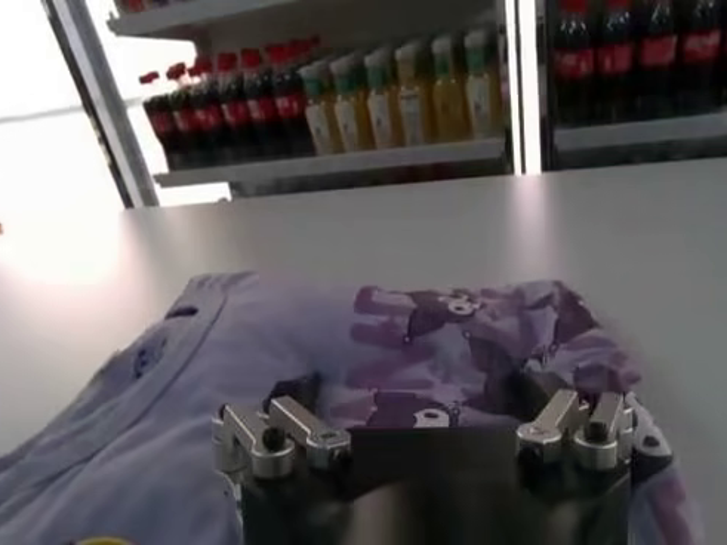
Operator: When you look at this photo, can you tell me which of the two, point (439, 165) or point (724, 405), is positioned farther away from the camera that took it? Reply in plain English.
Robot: Point (439, 165) is further away.
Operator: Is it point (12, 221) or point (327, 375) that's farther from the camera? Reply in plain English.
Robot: Probably point (12, 221).
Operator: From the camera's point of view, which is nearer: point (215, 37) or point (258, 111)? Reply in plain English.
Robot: The closer one is point (258, 111).
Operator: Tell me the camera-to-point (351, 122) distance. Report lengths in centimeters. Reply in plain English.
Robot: 108.8 cm from the camera.
